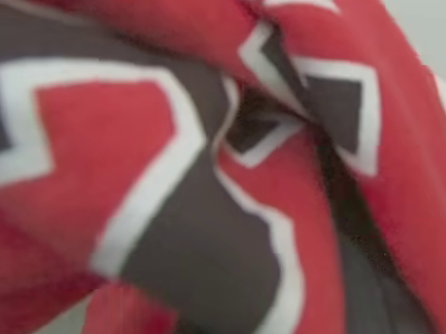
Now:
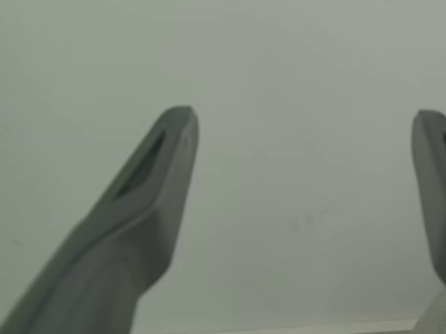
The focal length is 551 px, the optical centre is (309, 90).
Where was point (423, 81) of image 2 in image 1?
out of view
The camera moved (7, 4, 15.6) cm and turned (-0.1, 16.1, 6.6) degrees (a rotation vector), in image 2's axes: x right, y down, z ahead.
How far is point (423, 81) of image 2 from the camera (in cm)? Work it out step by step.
Match in image 1: out of view, so can't triangulate
Depth by eye ~ 49.2 cm
